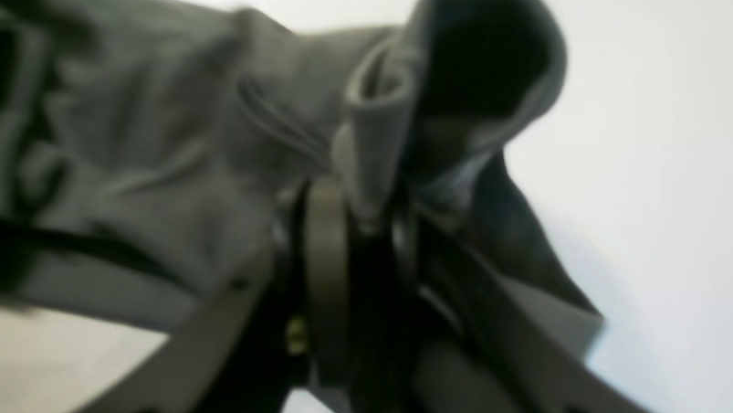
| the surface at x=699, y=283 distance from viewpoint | 0.24 meters |
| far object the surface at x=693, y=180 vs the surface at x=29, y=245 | the surface at x=693, y=180 |
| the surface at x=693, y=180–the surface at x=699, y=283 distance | 0.05 meters |
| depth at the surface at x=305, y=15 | 0.22 meters |
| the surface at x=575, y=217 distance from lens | 0.23 meters |
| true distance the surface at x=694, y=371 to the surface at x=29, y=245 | 0.30 meters |
